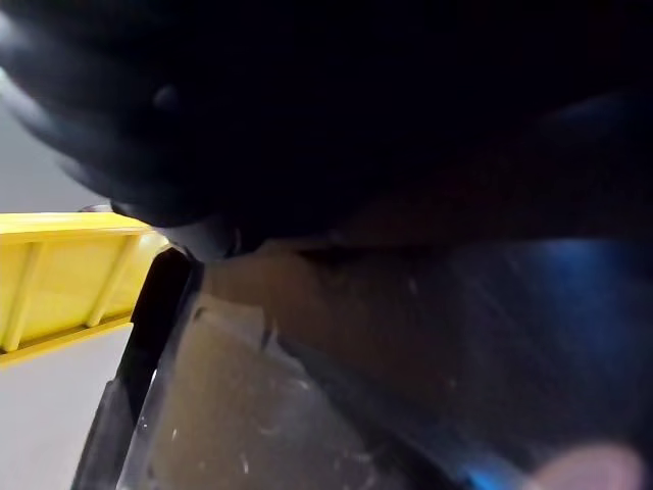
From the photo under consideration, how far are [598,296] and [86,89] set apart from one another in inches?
5.66

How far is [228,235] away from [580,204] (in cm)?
10.3

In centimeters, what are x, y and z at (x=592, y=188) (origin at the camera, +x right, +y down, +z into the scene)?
(7.4, -1.9, 8.4)

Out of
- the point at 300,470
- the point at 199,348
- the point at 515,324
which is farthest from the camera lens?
the point at 199,348

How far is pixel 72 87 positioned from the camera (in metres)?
0.08

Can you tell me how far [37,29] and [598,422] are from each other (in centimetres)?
16.6

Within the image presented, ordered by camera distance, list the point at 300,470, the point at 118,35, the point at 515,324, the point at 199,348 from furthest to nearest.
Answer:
the point at 199,348 > the point at 300,470 > the point at 515,324 > the point at 118,35

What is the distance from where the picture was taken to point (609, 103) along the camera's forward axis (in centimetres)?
7.7

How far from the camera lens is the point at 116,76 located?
0.08 metres

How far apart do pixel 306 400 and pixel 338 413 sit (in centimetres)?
1.5

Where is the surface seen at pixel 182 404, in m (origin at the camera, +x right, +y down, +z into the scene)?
(-0.073, 0.082, 0.184)

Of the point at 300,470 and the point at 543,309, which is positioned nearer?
the point at 543,309

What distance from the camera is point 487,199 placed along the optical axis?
0.282 ft

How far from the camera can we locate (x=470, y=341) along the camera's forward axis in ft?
0.33

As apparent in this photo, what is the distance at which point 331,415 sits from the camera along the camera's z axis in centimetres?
11.8

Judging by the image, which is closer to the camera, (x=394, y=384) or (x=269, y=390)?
(x=394, y=384)

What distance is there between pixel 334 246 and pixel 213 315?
0.09 m

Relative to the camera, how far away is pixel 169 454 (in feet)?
0.62

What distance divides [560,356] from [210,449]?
15.8 centimetres

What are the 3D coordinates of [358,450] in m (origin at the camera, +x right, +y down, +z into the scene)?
(0.016, 0.065, 0.110)

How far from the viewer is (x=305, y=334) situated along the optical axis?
132 mm

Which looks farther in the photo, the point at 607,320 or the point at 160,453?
the point at 160,453

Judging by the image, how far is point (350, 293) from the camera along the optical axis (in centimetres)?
12.1
